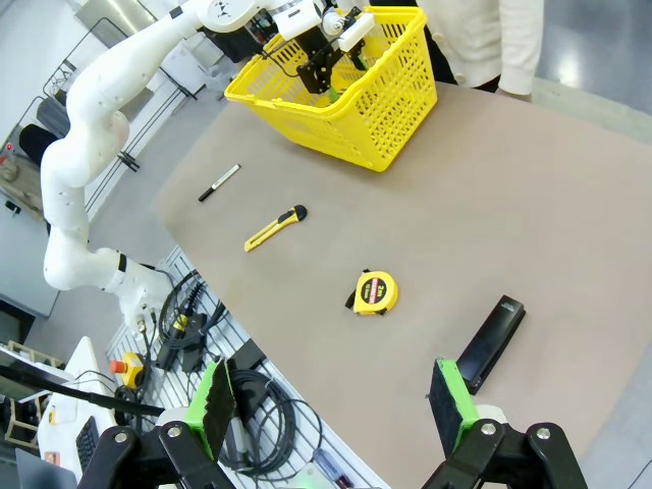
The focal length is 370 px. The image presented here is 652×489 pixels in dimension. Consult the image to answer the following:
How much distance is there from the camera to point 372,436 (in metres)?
0.430

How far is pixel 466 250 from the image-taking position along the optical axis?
48.1 centimetres

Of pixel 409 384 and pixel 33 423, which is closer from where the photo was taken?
pixel 409 384

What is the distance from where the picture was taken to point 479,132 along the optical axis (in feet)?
1.809

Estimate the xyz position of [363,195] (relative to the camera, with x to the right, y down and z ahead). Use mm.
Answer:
(64, -98, 623)

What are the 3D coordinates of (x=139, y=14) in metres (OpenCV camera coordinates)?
(-2.144, -2.732, 3.233)

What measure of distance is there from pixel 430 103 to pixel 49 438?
1.640 m

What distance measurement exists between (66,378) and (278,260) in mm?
843

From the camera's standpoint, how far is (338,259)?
1.924ft

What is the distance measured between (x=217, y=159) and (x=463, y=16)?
0.700 meters

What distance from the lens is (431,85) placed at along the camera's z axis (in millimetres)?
580

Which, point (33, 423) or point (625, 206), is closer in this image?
point (625, 206)

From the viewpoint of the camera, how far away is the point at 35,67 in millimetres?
2741

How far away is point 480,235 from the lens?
1.569 feet

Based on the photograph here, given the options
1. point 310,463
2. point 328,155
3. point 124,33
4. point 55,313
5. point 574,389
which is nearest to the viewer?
point 574,389

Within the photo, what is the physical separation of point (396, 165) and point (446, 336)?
30.8 centimetres

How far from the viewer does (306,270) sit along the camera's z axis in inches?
24.08

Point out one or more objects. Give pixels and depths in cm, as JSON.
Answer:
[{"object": "worktop", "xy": [531, 204], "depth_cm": 45.6}, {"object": "tape measure", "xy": [373, 292], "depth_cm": 50.2}, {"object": "utility knife", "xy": [275, 227], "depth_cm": 68.6}]
